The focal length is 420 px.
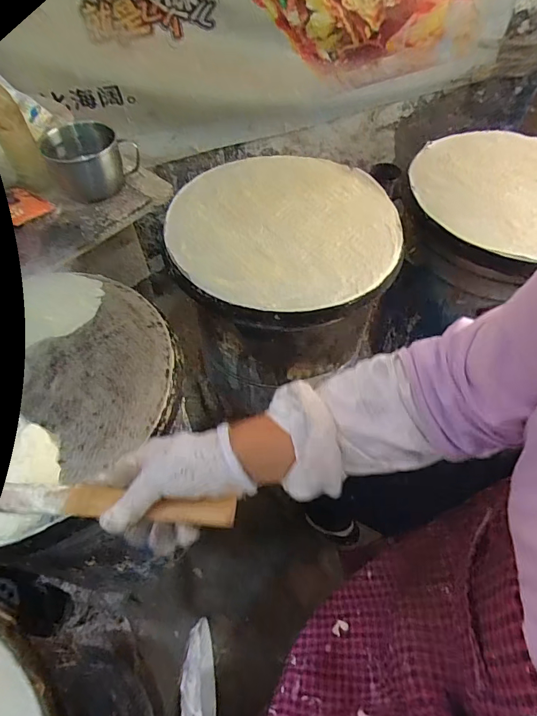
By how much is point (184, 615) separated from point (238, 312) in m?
0.78

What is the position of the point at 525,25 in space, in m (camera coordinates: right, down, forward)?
(0.757, -0.977, 1.248)

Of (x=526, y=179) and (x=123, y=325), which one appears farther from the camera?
(x=526, y=179)

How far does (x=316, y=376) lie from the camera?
0.81m

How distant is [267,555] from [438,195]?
90.2 centimetres

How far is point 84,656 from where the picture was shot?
0.61 meters

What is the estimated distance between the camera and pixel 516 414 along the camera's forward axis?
0.29m

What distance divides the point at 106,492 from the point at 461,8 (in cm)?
150.0

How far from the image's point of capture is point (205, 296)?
62.5 centimetres

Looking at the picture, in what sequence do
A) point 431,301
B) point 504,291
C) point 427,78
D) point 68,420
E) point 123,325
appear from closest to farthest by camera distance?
point 68,420, point 123,325, point 504,291, point 431,301, point 427,78

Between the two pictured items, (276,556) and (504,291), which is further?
(276,556)

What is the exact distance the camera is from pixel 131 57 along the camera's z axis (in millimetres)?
1007

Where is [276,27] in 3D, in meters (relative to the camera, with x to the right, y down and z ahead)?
(0.019, -0.805, 1.032)

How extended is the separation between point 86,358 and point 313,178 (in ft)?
1.65

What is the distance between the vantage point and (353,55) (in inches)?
45.42

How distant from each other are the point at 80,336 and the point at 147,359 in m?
0.10

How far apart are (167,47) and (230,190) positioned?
54.6cm

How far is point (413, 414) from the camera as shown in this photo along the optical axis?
14.24 inches

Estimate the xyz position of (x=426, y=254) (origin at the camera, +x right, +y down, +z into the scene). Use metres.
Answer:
(0.287, -0.188, 0.770)

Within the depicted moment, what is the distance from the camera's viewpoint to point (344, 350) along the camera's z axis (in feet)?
2.64

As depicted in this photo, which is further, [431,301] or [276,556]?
[276,556]

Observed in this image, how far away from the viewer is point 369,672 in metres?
0.51

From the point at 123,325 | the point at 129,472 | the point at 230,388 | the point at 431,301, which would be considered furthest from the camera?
the point at 230,388
